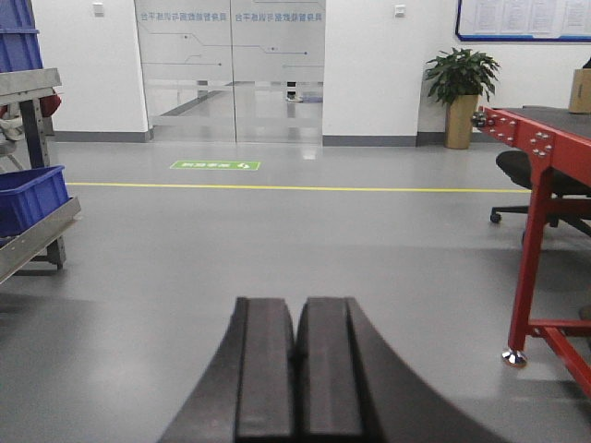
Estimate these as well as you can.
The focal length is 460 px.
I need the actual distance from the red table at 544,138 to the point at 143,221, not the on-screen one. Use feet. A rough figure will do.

7

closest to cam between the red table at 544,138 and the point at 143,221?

red table at 544,138

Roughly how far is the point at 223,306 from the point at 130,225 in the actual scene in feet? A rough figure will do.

4

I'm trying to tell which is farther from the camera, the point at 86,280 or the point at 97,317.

point at 86,280

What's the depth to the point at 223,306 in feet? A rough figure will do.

6

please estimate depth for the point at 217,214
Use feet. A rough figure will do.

9

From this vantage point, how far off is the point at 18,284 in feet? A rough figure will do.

7

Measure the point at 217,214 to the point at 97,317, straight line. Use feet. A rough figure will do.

4

